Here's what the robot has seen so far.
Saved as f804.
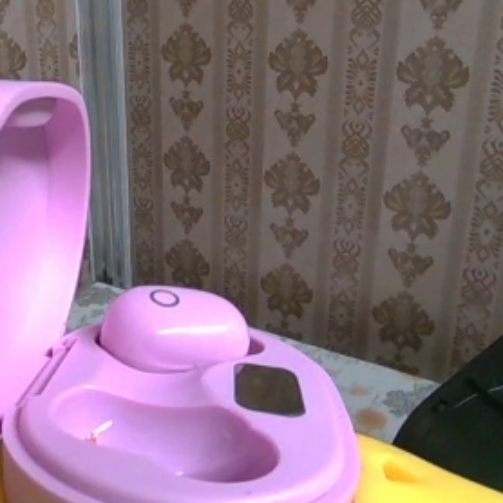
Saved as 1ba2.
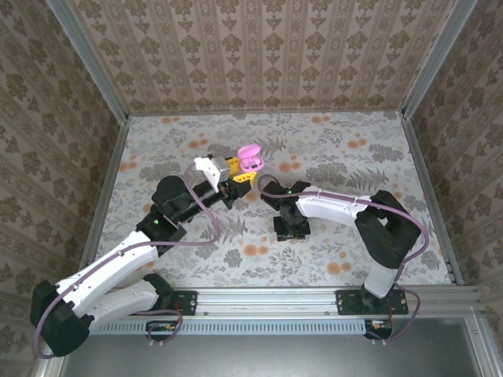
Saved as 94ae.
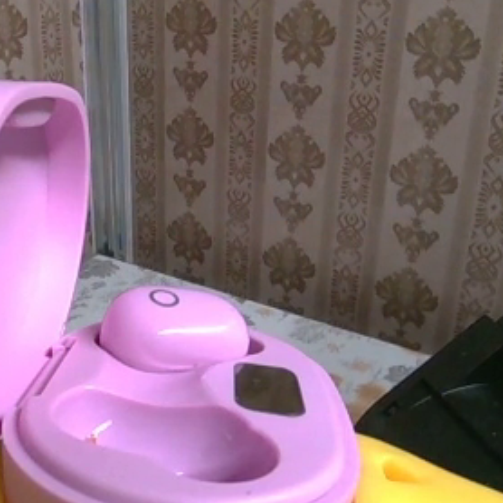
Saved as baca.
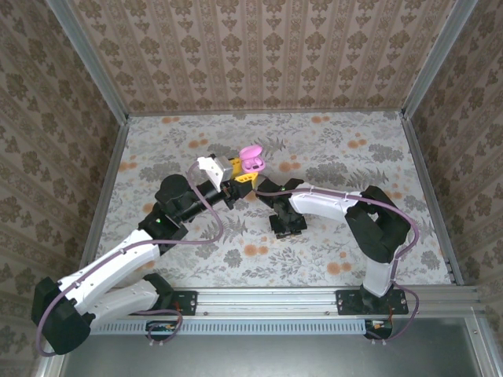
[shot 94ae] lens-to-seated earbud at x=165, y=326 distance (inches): 3.7
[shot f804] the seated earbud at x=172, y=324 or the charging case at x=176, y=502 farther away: seated earbud
